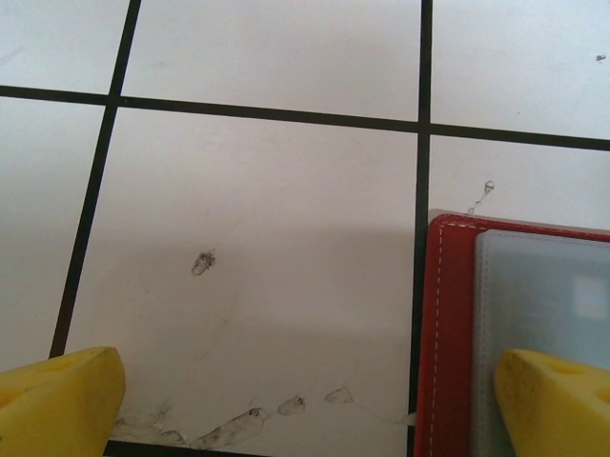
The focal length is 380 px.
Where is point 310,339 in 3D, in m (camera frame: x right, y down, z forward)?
(0.002, 0.030, 0.105)

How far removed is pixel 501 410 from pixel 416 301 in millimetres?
33

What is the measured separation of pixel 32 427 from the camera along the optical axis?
0.215 feet

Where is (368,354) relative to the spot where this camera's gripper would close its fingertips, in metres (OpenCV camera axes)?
(0.017, 0.000, 0.011)

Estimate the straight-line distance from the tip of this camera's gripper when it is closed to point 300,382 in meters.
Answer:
0.01

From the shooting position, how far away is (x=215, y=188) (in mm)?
114

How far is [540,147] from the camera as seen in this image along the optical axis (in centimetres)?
11.8

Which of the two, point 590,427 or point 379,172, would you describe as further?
point 379,172

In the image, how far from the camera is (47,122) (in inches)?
4.67

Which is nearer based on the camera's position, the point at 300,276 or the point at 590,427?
the point at 590,427

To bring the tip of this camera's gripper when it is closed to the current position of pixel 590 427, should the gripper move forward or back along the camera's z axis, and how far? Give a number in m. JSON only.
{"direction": "back", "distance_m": 0.029}

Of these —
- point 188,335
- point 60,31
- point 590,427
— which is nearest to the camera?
point 590,427

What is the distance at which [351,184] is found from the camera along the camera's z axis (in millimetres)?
115

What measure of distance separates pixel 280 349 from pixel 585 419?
0.223ft

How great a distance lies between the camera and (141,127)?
119 mm

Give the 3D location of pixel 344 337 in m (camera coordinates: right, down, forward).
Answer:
(0.012, 0.030, 0.105)

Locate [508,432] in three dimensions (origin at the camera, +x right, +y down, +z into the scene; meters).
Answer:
(0.049, 0.048, 0.089)

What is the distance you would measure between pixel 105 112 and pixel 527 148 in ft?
0.44

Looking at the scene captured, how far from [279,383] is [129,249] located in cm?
5.8

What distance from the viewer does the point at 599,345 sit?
101 millimetres

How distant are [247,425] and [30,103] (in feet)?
0.39

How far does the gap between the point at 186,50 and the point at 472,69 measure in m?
0.10

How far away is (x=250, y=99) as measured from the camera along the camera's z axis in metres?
0.12

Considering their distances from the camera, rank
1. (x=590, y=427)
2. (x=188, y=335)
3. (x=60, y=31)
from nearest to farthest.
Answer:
(x=590, y=427) → (x=188, y=335) → (x=60, y=31)

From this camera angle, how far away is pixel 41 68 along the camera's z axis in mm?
123

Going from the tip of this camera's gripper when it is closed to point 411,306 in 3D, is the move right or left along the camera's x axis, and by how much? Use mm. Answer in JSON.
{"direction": "right", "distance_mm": 29}

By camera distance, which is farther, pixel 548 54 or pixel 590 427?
pixel 548 54
